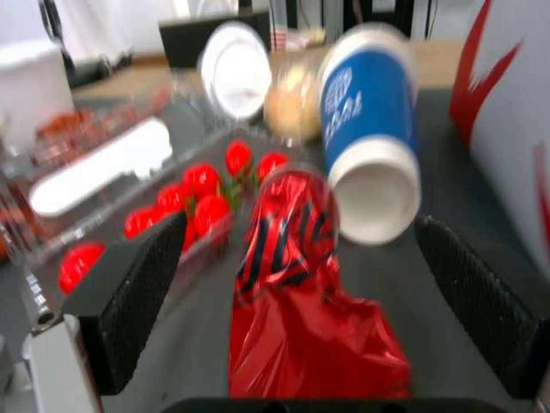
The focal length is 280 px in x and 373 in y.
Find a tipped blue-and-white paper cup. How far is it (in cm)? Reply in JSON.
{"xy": [369, 144], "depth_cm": 16.9}
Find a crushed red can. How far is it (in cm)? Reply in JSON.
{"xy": [298, 275], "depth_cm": 14.2}
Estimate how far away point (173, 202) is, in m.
0.226
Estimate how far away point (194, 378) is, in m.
0.151
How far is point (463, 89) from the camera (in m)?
0.255
